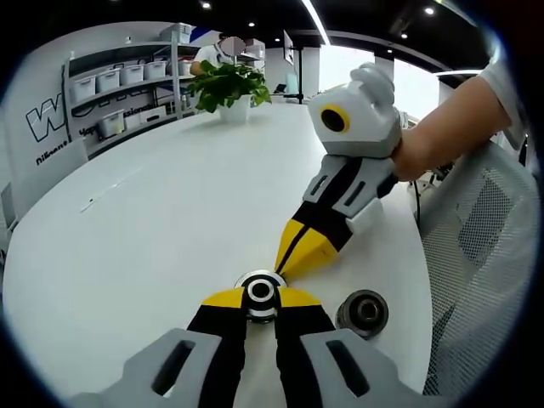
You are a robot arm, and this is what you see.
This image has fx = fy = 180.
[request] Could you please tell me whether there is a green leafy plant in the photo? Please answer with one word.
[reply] Yes
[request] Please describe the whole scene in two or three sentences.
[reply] A wide-angle view shows a long white table in a bright room, with black and yellow gripper fingers holding a round metal part in the foreground. A second, hand-held gripper reaches in from the right, and a dark ring-shaped part rests on the table nearby. Farther back are a potted plant, shelves holding light-coloured bins and a person whose face is blurred.
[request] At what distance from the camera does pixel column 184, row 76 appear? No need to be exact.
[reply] around 1.78m
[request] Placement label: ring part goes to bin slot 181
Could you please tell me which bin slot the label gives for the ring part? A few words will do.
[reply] Bin slot 181
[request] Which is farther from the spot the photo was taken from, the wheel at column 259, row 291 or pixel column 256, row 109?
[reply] pixel column 256, row 109
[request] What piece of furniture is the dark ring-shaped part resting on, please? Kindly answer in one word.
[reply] Table
